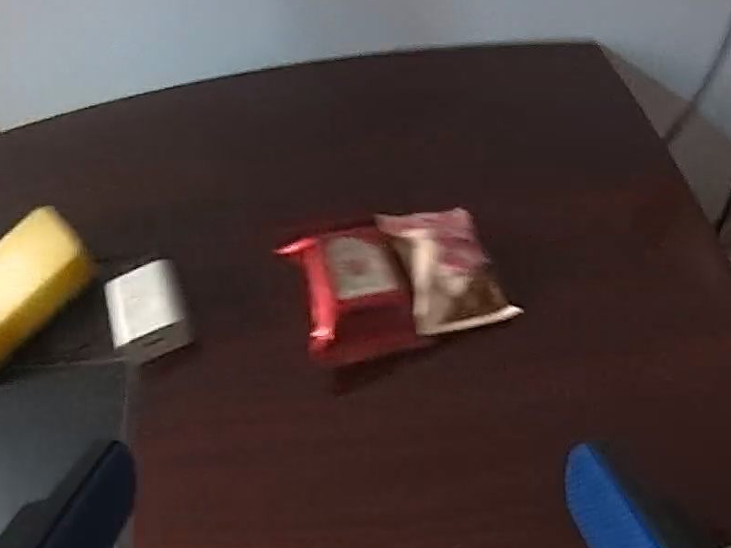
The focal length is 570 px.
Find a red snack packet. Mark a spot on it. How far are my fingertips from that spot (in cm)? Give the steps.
Where the fingertips would meet: at (352, 443), depth ≈ 12.9 cm
Red snack packet: at (356, 285), depth ≈ 27.8 cm
Forward = object depth - fingertip depth = 27.8 - 12.9 = 14.9 cm
Right of the fingertips ≈ 0.3 cm
Down from the fingertips ≈ -3.8 cm
Straight-line distance = √(forward² + right² + down²) = √(14.9² + 0.3² + (-3.8)²) = 15.4 cm
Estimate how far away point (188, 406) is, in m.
0.289
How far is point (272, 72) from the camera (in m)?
0.443
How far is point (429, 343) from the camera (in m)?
0.293
